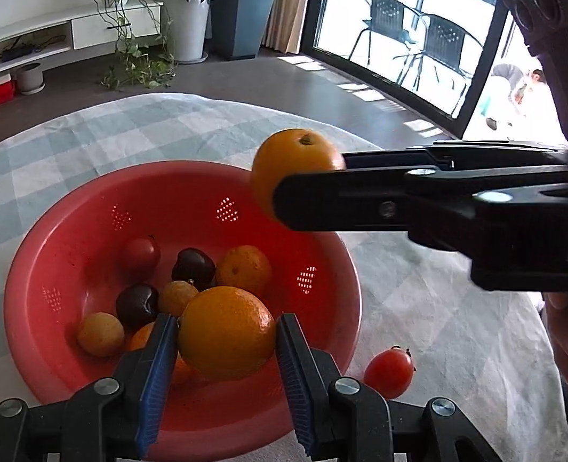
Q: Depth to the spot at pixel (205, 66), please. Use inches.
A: Estimated at 73.0 inches.
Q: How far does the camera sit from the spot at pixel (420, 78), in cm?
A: It's roughly 212.0 centimeters from the lens.
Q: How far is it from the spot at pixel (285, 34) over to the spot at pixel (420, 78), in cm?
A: Somewhere around 106.1 centimeters.
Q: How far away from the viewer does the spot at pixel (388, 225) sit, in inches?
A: Estimated at 3.6 inches.
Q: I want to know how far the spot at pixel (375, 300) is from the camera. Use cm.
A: It's about 24.9 centimeters away.
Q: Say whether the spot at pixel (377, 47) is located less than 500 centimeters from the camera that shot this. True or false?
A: true
